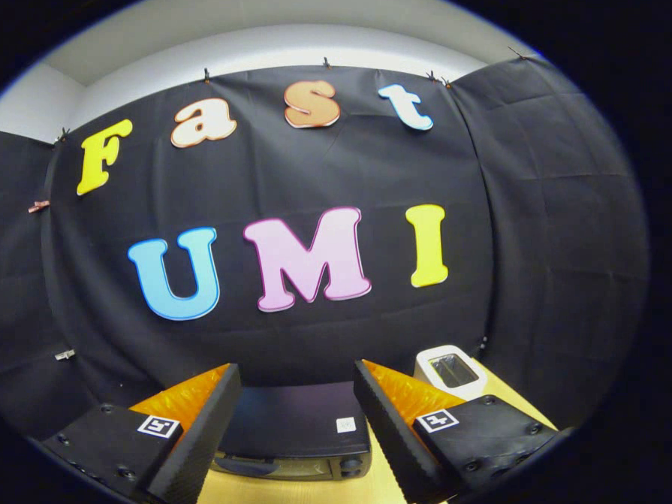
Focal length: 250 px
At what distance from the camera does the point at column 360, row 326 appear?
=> 83.4 cm.
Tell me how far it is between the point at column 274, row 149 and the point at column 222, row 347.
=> Around 81.9 cm.
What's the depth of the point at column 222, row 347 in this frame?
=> Maybe 74.6 cm.
